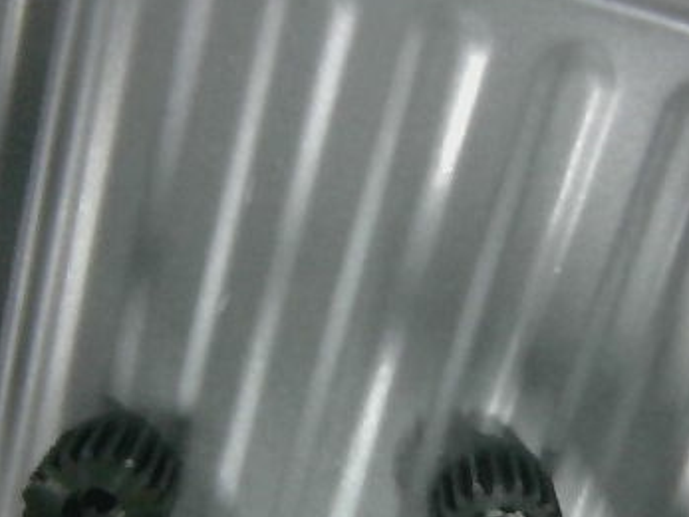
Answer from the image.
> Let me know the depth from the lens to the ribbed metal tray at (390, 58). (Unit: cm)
That's 13.8 centimetres.
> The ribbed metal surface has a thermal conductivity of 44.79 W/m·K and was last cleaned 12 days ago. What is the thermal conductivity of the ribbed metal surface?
The thermal conductivity of the ribbed metal surface is 44.79 W/m·K.
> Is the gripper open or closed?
The gripper is open, with its two dark fingertips set wide apart.
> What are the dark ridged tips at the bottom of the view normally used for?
Gripping and picking up objects
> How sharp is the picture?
Slightly blurry and grainy
